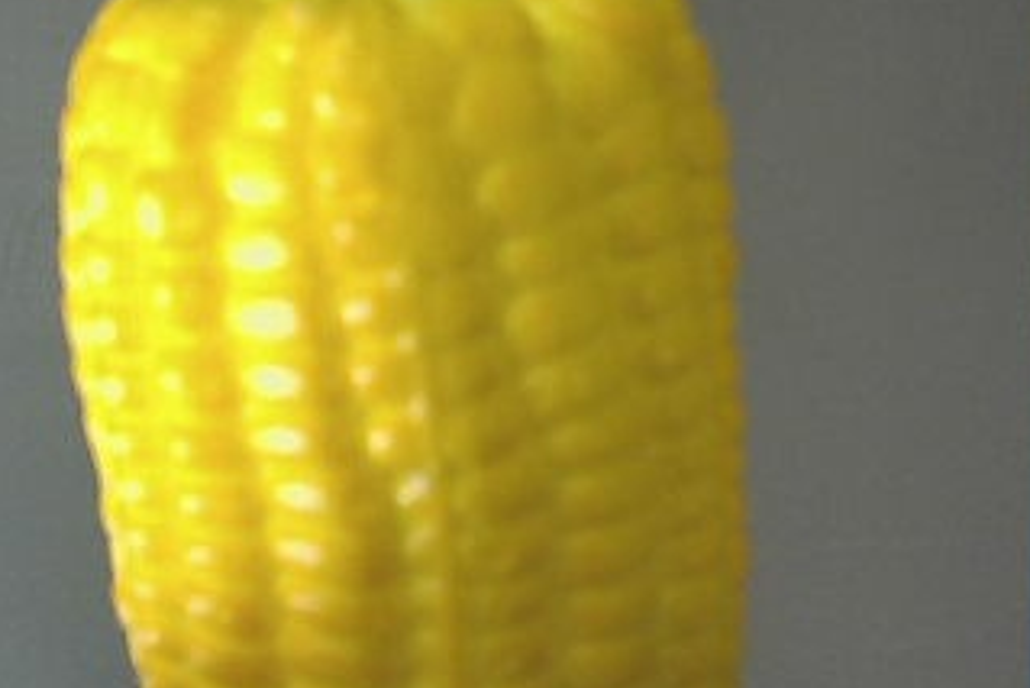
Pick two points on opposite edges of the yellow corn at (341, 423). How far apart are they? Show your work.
Real span ≈ 4.7 cm
Endpoints: (87, 432), (736, 410)
Apparent span = sqrt((736 - 87)^2 + (432 - 410)^2) = 649 px
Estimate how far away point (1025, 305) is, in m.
0.222
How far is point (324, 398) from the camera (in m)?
0.099
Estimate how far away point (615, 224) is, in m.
0.102
